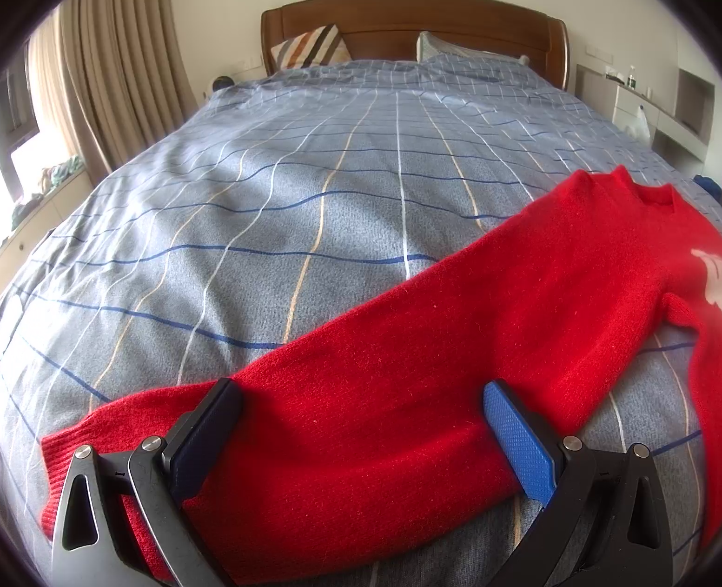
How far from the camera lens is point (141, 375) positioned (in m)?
0.097

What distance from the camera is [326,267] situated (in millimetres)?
132

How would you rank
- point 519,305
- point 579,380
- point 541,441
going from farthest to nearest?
1. point 519,305
2. point 579,380
3. point 541,441

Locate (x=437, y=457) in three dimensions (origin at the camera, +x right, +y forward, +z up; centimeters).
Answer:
(2.5, 8.0, -5.3)

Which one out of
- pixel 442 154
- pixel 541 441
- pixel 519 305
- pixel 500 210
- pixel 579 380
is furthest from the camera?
pixel 442 154

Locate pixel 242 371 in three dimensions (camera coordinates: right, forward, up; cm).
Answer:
(-4.5, 10.1, -3.0)

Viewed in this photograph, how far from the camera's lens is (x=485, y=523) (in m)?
0.063

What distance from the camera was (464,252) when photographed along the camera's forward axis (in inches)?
5.07

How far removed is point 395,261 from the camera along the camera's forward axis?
0.132 metres

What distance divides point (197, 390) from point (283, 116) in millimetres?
467

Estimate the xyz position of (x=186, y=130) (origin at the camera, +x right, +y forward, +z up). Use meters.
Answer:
(-0.404, 0.492, 0.381)

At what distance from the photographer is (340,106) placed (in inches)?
17.82

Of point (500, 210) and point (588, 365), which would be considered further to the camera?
point (500, 210)

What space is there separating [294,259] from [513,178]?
7.31 inches

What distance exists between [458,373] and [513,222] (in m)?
0.096

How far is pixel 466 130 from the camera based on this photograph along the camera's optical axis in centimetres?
30.5

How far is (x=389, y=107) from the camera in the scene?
16.88 inches

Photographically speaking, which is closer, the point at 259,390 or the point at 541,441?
the point at 541,441

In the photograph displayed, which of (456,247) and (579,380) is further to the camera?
(456,247)

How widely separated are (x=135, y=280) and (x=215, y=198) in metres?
0.091

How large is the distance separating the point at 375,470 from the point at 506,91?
109.5cm

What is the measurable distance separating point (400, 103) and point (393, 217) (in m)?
0.454

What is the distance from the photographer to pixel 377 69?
2.893 feet
